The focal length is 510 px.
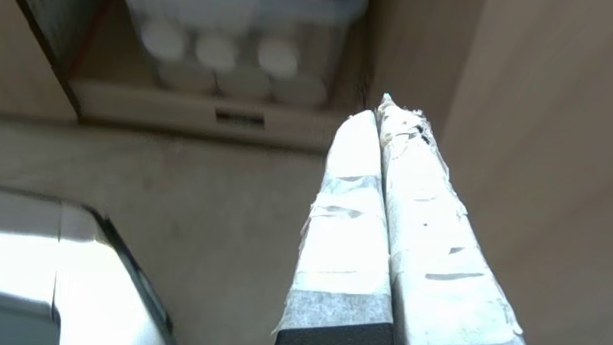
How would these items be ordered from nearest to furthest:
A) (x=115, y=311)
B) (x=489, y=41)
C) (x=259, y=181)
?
(x=489, y=41), (x=115, y=311), (x=259, y=181)

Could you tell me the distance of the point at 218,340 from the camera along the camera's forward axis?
2.291 feet

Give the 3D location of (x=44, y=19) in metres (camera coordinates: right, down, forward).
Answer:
(-0.343, -0.201, 0.685)

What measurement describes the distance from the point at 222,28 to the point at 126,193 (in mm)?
301

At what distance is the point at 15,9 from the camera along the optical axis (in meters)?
0.56

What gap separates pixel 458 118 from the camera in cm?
32.6

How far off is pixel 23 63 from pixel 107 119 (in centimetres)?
19.1

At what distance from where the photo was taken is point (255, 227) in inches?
30.42

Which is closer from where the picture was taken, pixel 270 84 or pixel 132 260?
pixel 132 260

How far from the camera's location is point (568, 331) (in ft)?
0.63

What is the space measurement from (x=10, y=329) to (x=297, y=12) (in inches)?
16.24

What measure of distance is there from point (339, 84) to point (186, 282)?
35.4cm

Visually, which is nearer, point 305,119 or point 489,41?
point 489,41

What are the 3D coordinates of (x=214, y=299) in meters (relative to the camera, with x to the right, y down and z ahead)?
(-0.125, 0.174, 0.722)

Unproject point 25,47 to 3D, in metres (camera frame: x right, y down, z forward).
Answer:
(-0.331, -0.148, 0.619)

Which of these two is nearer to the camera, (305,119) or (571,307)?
(571,307)

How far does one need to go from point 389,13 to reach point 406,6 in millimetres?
87

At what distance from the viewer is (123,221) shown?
764 mm

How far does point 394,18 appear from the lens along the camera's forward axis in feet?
1.75

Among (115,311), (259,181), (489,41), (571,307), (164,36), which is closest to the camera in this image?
(571,307)

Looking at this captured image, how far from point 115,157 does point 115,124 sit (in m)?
0.06

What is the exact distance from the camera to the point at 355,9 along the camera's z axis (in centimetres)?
57.6

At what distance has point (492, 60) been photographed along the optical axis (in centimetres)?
27.5
